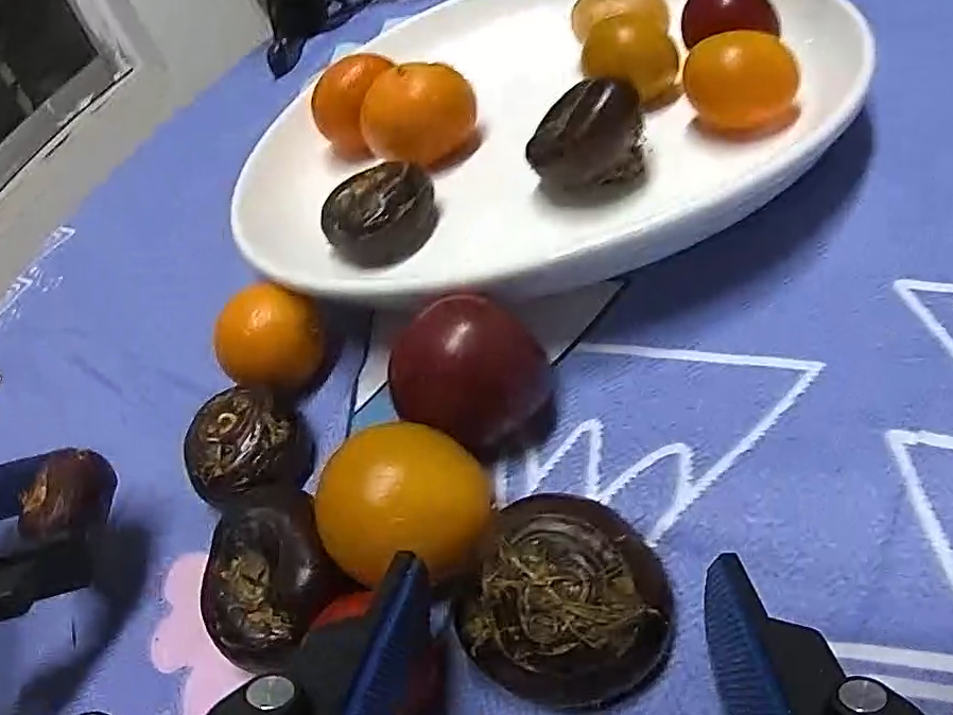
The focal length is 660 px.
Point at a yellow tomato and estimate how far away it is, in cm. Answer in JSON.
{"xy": [401, 488], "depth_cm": 12.6}
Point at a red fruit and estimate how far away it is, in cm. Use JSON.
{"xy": [466, 368], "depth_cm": 14.3}
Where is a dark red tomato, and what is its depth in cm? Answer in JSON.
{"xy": [725, 4], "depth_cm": 21.1}
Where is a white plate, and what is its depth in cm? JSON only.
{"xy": [501, 234], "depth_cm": 20.9}
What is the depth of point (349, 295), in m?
0.166
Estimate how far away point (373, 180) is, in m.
0.207
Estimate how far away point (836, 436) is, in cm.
14.0
